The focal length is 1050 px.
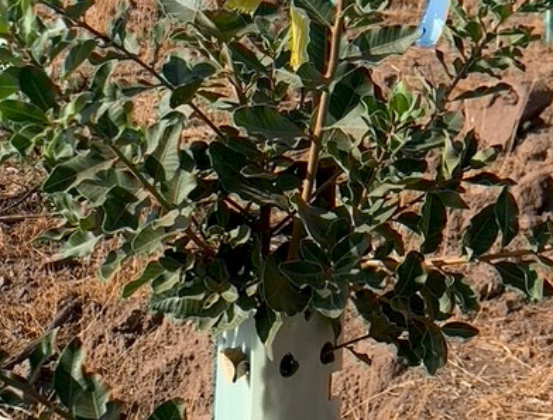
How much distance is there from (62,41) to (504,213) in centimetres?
43

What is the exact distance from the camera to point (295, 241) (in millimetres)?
919

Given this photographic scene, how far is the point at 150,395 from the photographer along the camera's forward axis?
2728mm

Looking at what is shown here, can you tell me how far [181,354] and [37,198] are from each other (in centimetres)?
125

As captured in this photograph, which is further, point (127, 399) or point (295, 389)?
point (127, 399)

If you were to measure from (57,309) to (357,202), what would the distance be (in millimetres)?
2324

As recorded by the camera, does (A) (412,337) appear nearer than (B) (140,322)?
Yes

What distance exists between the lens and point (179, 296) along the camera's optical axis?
0.88 meters

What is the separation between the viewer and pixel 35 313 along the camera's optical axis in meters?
3.09

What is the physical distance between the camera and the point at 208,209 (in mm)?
946

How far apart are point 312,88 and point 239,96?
0.43ft

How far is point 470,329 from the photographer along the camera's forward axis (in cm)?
100

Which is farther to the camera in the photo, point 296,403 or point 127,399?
point 127,399

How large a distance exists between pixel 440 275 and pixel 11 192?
3.29 metres

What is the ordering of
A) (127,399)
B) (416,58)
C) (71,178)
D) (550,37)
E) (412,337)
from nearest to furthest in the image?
(71,178) < (412,337) < (127,399) < (416,58) < (550,37)

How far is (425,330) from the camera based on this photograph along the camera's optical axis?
934 millimetres

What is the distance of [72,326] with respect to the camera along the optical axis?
304cm

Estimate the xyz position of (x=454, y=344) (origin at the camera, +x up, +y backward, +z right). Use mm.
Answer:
(-396, -3102, 525)

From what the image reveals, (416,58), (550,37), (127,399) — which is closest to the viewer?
(127,399)

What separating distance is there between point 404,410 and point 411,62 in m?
3.44

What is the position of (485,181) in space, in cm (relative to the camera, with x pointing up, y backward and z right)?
(3, -101, 20)

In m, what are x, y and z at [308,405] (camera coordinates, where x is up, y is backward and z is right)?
(-0.18, -0.97, 0.03)

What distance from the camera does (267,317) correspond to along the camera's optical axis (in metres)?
0.89
